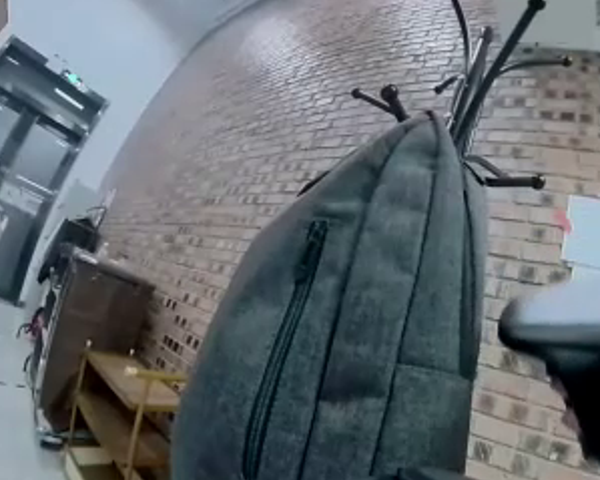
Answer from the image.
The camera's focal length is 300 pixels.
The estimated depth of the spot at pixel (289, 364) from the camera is 162 millimetres.
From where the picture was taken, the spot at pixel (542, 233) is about 648 millimetres away.
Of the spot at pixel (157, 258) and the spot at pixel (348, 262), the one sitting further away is the spot at pixel (157, 258).
